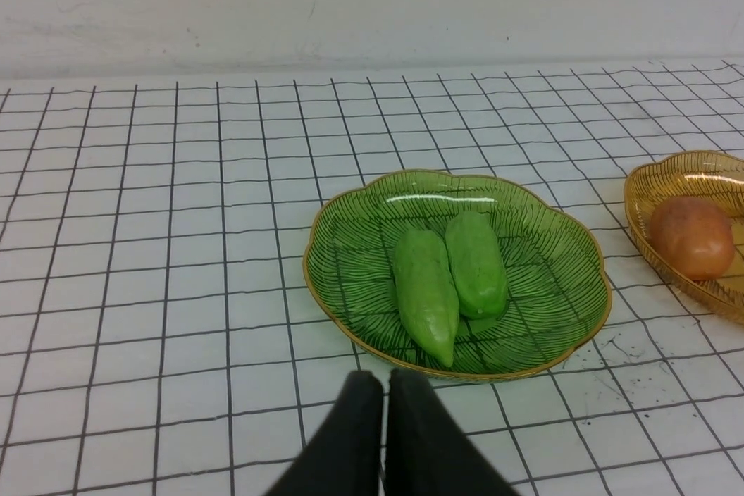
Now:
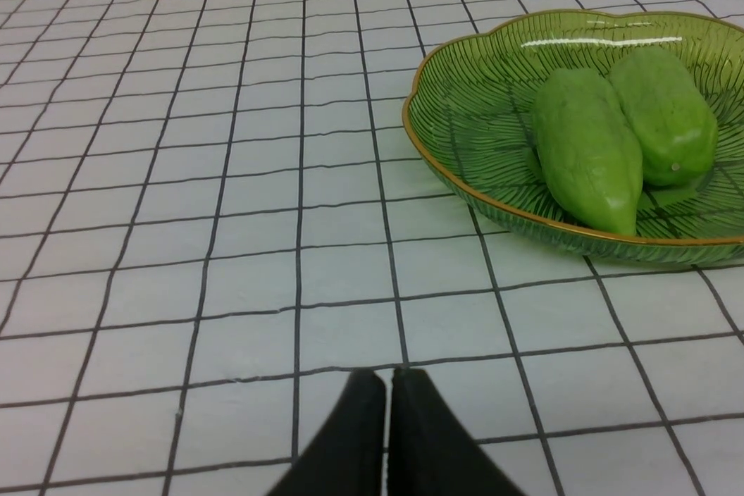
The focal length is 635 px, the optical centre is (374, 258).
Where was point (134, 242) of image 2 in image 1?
[101, 361]
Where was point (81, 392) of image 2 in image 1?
[80, 485]
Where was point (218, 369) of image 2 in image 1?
[176, 465]
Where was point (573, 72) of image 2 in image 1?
[420, 235]
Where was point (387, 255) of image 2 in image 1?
[292, 372]
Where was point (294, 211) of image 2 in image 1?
[223, 332]
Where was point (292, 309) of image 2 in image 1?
[226, 416]
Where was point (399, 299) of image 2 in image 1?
[301, 407]
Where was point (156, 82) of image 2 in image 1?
[98, 204]
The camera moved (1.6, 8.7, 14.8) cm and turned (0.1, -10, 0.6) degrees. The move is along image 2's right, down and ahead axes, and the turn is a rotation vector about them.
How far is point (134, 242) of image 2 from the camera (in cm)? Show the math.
In image 1: (101, 361)
Lens distortion: small
Corrected for the turn = (101, 361) rotated by (-0.1, 10, -0.6) degrees = (225, 358)
Shift in y = 358 − 242 = 116 px
Pixels from centre = 358 − 258 = 100 px
Depth = (focal length × move down − pixels from centre × move ahead) ÷ shift = (635 × 8.7 − 100 × 14.8) ÷ 116 = (5524.5 − 1480) ÷ 116 = 4044.5 ÷ 116 = 34.9 cm
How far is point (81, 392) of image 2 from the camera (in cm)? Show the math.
In image 1: (80, 485)
Lens distortion: small
Corrected for the turn = (80, 485) rotated by (-0.1, 10, -0.6) degrees = (208, 475)
Shift in x = 208 − 81 = 127 px
Pixels from centre = 208 − 374 = -166 px
Depth = (focal length × move right − pixels from centre × move ahead) ÷ shift = (635 × 1.6 − (-166) × 14.8) ÷ 127 = (1016 − (-2456.8)) ÷ 127 = 3472.8 ÷ 127 = 27.3 cm
